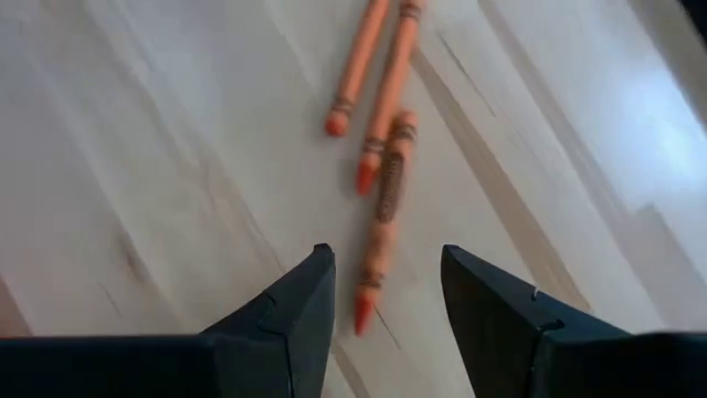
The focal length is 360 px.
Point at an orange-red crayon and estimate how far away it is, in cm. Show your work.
Location: (401, 144)
Edge pixels: (362, 333), (408, 112)
Size in pixels = √((408 - 362)² + (333 - 112)²) = 226 px
Actual size ≈ 9.1 cm
Depth = focal length × actual size / size in pixels = 360 × 9.1 / 226 = 14.5 cm
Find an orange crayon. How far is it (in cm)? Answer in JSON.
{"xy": [401, 48], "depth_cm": 15.0}
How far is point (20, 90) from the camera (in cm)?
13.5
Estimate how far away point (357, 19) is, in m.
0.154
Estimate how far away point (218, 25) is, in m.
0.146
